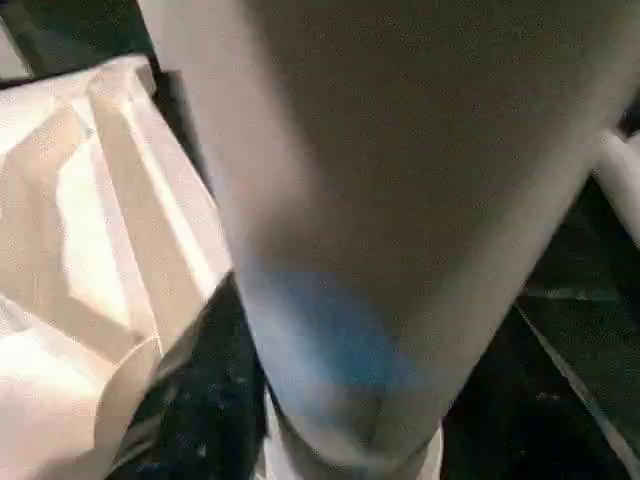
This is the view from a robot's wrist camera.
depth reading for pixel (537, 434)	0.061 m
